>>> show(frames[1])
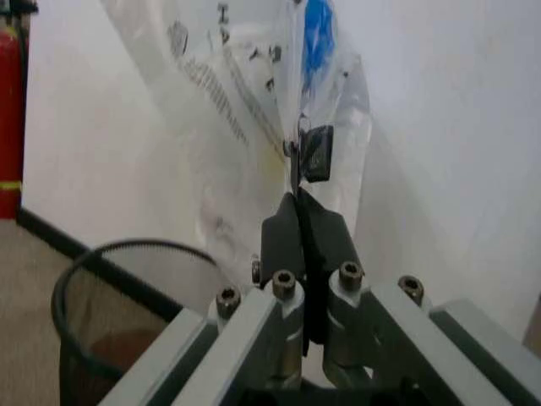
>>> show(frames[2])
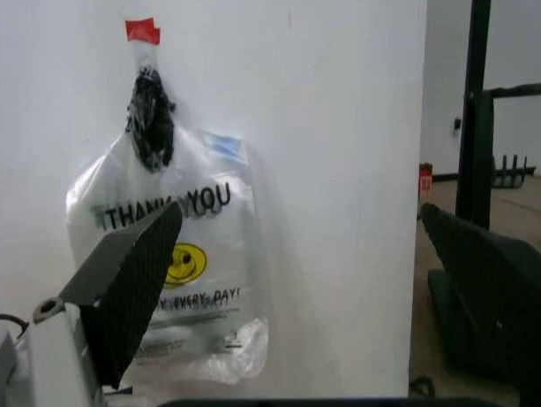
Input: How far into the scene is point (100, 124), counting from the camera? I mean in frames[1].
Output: 73 cm
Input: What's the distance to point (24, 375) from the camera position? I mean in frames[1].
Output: 50 cm
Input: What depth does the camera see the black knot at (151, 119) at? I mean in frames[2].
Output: 50 cm
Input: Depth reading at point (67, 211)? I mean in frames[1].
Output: 80 cm
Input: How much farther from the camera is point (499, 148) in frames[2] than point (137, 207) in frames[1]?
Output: 199 cm
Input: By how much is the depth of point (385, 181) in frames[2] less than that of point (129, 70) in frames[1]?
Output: 11 cm
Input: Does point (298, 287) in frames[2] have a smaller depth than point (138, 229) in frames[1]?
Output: yep
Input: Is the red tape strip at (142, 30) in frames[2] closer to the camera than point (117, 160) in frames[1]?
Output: yep
